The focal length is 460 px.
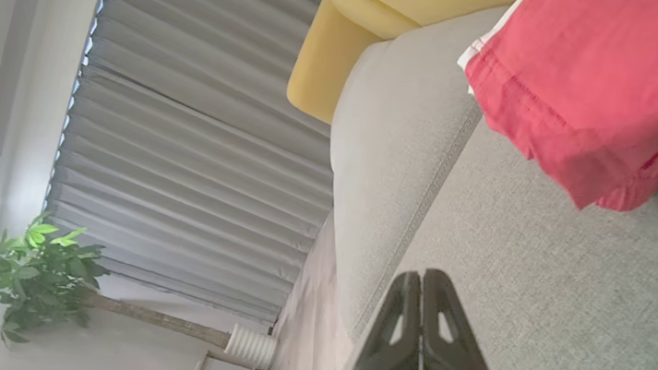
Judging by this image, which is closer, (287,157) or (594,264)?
(594,264)

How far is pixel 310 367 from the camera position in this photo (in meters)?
2.280

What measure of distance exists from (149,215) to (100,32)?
1.395 meters

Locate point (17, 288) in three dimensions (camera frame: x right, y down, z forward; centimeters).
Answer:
(-201.8, 69.1, 327.7)

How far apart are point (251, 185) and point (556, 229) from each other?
3.881 meters

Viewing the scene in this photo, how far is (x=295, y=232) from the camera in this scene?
412.3cm

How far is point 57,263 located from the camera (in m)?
3.421

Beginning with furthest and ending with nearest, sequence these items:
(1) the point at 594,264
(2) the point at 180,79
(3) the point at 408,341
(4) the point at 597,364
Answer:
(2) the point at 180,79
(1) the point at 594,264
(4) the point at 597,364
(3) the point at 408,341

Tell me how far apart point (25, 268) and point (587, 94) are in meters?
3.843

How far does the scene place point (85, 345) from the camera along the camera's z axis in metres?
3.291

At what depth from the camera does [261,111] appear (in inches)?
152.55

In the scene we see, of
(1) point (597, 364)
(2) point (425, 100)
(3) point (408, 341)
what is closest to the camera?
(3) point (408, 341)

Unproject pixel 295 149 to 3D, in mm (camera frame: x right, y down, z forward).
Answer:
(-258, -286, 3938)

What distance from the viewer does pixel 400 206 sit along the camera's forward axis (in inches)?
25.09

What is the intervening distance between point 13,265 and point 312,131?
2.265 meters

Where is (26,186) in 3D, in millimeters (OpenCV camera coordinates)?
(-2285, 37, 3930)

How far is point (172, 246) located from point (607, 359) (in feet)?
14.098

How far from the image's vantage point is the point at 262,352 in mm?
3518

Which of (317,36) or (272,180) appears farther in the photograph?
(272,180)

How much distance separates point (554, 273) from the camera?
0.200m

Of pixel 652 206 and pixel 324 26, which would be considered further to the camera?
pixel 324 26

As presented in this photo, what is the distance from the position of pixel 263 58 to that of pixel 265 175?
0.912 m

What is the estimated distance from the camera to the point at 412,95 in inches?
31.94
